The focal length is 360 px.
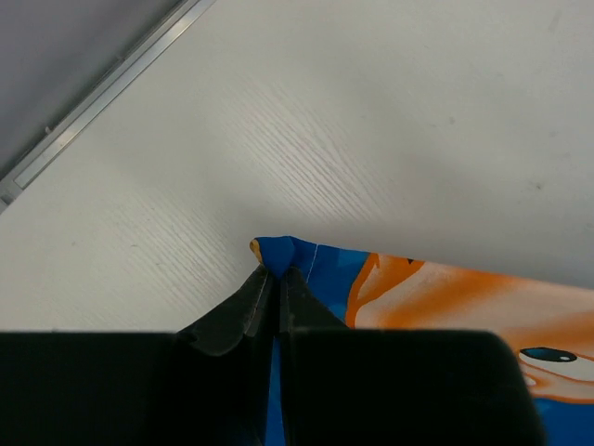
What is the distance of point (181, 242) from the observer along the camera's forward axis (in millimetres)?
287

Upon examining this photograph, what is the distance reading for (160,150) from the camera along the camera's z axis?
0.279m

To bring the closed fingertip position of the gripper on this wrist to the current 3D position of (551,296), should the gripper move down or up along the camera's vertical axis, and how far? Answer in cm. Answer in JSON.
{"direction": "down", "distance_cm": 2.0}

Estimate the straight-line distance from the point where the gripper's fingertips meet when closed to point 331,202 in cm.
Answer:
15.1

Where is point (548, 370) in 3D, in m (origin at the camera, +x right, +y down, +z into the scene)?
(0.155, 0.085, 0.216)

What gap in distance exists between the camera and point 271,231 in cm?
29.0

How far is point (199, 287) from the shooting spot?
29.2 cm

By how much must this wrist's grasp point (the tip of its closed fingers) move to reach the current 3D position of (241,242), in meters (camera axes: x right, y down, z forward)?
(-0.035, -0.007, 0.141)

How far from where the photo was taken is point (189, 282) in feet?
0.956

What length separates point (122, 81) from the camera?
0.288 metres

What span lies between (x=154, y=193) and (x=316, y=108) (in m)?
0.143

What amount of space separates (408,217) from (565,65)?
7.02 inches

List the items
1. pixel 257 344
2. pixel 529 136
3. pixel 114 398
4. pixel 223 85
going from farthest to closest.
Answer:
1. pixel 529 136
2. pixel 223 85
3. pixel 257 344
4. pixel 114 398

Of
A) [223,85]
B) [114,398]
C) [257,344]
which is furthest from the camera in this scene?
[223,85]

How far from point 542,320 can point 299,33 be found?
0.828 feet

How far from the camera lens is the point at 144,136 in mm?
278

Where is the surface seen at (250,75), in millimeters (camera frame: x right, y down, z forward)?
(-33, -117, 277)

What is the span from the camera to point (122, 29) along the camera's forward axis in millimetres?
285

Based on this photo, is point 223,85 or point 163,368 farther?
point 223,85

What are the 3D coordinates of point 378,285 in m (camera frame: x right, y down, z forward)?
(0.045, 0.030, 0.191)

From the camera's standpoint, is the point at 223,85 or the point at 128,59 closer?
the point at 223,85

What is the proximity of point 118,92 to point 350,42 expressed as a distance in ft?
0.612

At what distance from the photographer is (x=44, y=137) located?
311 mm

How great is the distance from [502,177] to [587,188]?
0.078m

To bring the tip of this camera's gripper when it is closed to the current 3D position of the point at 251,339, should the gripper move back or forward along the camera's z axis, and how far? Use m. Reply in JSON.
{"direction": "back", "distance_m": 0.072}

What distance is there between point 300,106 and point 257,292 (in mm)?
208

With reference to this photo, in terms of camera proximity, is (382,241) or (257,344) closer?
(257,344)
